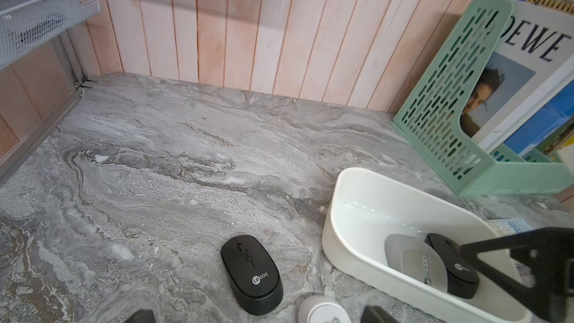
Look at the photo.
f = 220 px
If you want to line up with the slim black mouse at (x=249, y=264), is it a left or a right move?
Left
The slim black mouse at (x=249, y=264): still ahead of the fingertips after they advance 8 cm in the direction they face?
Yes
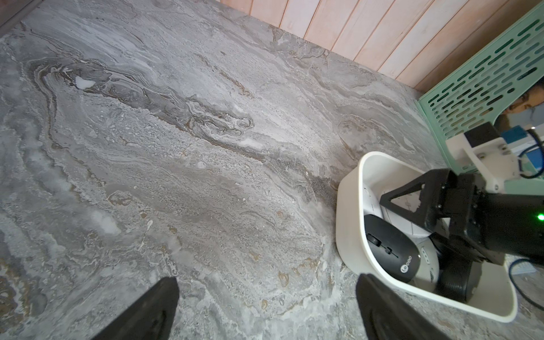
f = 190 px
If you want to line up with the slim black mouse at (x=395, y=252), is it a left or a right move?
Right
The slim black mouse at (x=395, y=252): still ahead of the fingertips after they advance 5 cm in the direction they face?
Yes
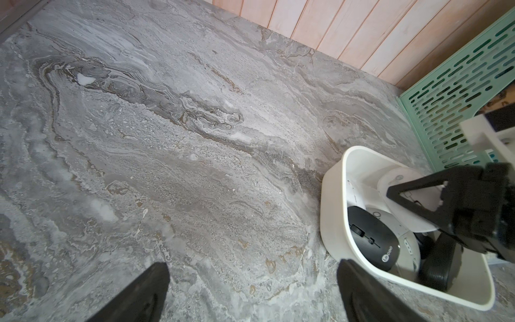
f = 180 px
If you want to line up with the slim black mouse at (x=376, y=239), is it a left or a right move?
Right
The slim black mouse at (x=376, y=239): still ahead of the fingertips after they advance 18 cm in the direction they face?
No
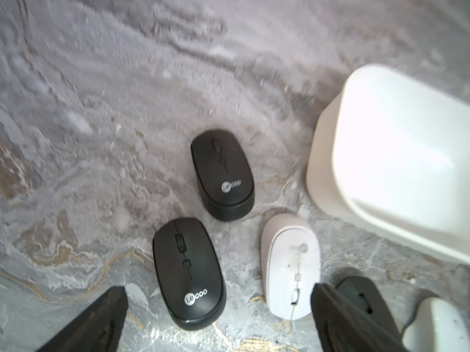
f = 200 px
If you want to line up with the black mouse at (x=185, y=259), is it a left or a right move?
Left
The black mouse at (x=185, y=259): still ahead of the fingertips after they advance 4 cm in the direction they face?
Yes
